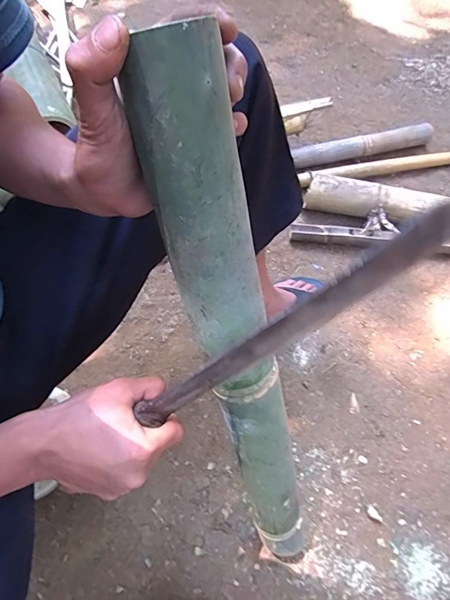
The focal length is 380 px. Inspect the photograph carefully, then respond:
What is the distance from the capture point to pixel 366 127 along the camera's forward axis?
1233mm

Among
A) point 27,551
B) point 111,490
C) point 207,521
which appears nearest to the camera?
point 111,490

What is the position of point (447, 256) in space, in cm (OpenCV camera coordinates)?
(53.5, -10.5, 91.5)

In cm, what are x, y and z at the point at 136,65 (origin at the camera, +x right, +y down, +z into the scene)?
(-4.5, -12.0, 19.5)

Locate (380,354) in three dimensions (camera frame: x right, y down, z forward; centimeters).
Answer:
(31.5, 11.1, 77.3)

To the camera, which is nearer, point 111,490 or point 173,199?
point 173,199

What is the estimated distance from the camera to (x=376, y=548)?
0.584m

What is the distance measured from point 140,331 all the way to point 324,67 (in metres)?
1.312

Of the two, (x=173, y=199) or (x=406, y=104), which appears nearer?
(x=173, y=199)

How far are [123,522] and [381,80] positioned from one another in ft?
5.380

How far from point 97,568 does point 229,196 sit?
590 mm

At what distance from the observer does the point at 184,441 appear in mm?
648

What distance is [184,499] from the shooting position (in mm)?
603

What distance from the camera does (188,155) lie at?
218 mm

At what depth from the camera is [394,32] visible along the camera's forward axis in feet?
5.730

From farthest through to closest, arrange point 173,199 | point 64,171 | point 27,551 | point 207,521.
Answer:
point 207,521 > point 27,551 > point 64,171 > point 173,199

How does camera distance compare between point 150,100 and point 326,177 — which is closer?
point 150,100

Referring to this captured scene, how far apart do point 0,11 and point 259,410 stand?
378 millimetres

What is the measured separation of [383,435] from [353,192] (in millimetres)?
561

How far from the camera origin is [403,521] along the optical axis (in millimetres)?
603

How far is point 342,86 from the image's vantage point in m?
1.395

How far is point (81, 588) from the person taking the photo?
0.549 m

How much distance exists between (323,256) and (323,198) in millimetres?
147
